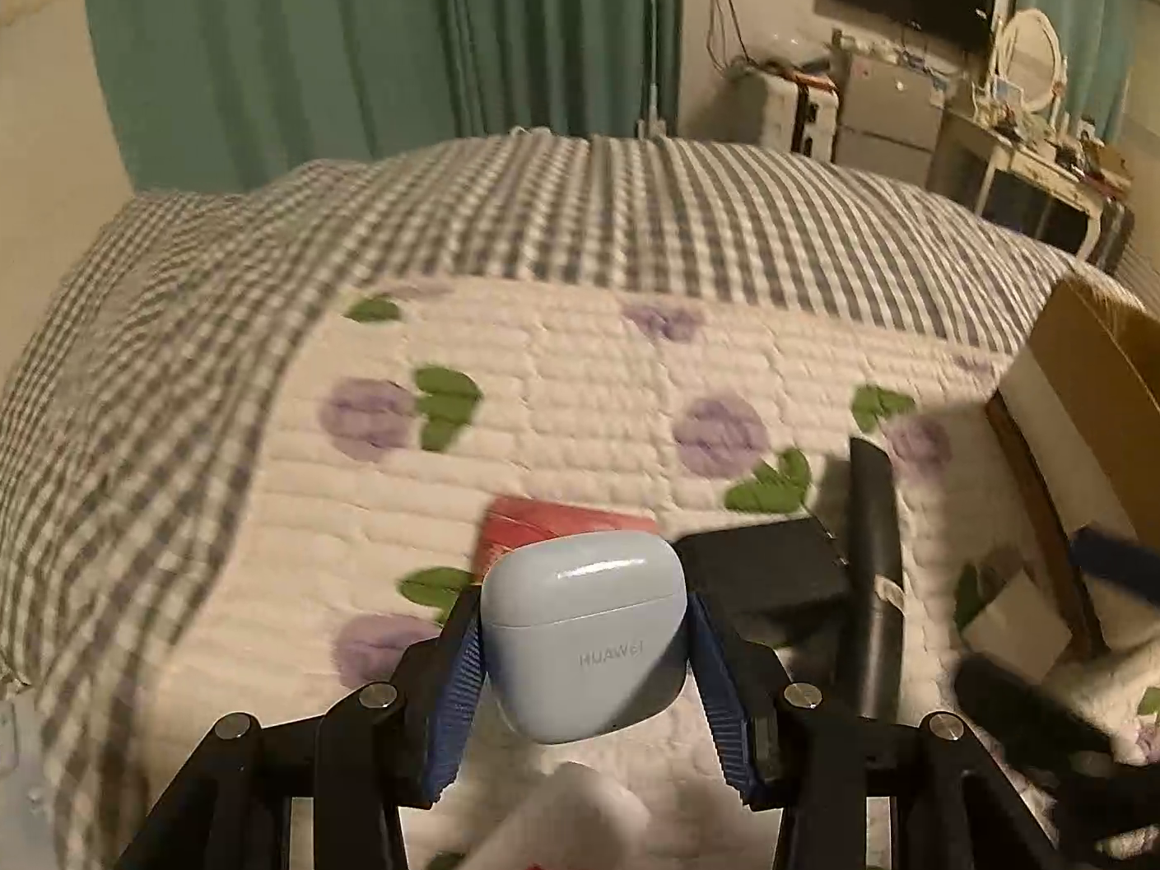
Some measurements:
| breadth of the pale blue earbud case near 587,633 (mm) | 46 |
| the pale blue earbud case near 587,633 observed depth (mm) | 104 |
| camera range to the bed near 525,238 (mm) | 291 |
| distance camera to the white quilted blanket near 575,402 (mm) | 235 |
